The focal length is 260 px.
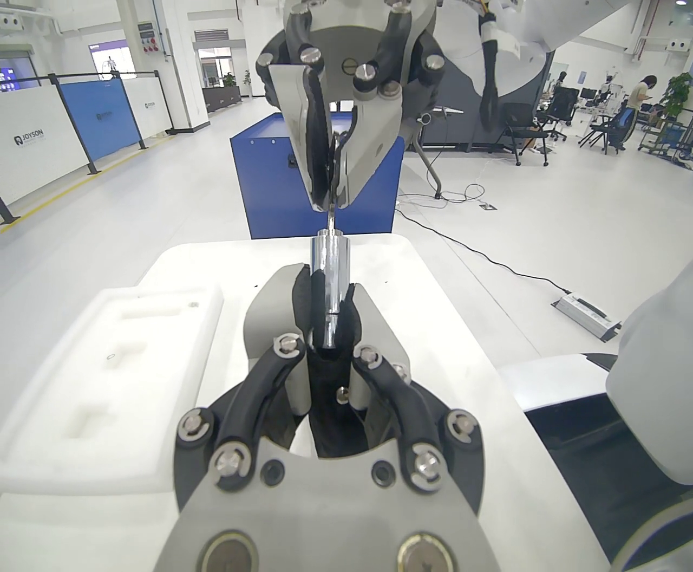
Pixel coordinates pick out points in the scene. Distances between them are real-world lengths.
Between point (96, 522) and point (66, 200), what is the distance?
3.614 metres

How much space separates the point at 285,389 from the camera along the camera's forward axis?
8.2 cm

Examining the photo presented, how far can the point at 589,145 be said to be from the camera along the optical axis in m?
4.525

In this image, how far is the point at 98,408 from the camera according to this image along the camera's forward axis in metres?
0.281

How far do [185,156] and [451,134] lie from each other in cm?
390.0

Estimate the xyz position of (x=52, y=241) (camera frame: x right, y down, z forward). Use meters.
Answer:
(-2.172, -0.386, 1.865)

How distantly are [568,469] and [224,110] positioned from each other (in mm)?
8175

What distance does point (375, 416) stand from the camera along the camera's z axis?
3.05 inches

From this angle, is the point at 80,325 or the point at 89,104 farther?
the point at 89,104

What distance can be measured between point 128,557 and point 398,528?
1.019ft

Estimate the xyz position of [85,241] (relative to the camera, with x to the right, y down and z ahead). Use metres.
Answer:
(-1.844, -0.367, 1.841)

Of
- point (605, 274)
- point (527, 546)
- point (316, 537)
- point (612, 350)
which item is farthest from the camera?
point (605, 274)

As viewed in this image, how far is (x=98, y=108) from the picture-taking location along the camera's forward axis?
326.5cm

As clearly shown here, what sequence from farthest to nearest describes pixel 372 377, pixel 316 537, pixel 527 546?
pixel 527 546 → pixel 372 377 → pixel 316 537

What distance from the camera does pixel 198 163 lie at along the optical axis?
11.150 feet

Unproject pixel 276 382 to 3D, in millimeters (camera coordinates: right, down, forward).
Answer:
(-17, 28, 79)

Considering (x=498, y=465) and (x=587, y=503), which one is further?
(x=587, y=503)

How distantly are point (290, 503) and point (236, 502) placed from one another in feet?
0.037

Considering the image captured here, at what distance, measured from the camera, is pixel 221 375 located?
1.166 ft

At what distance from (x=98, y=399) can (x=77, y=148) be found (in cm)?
441.2

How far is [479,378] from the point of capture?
1.132 feet

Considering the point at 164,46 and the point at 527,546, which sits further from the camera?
the point at 164,46

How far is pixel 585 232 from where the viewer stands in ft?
6.559
